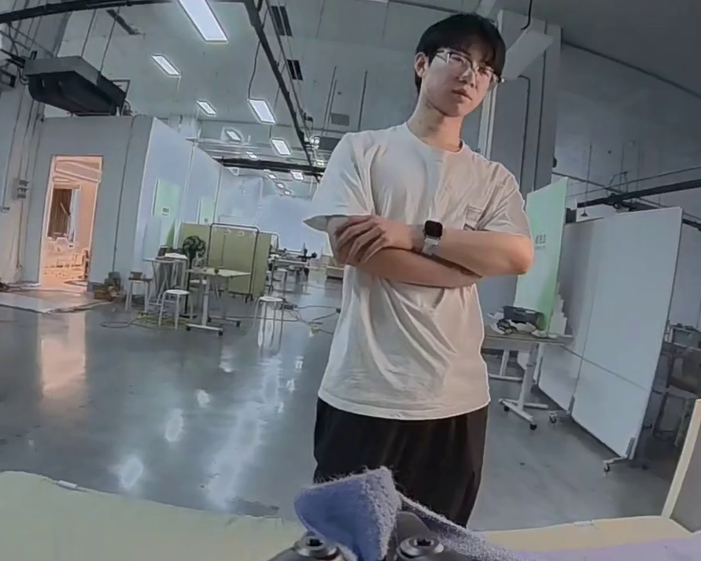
Q1. Compare pixel (374,510) with pixel (85,88): which one is closer to the camera? Reply in plain English.
A1. Pixel (374,510) is closest.

Q2. Need depth of pixel (384,391) from the camera. Answer in meters. Reply in plain English.
A2. Close to 0.852 m.

Q3. Is pixel (112,160) or is pixel (383,230) the farther one from the camera? Reply in plain English.
A3. Looks like pixel (112,160).

Q4. Is it more than 10 m from the camera to pixel (651,129)?
A4. No.

Q5. Straight-line distance, pixel (374,510) to pixel (651,129) (meters)? Reply in plain English.
A5. Roughly 8.545 m.

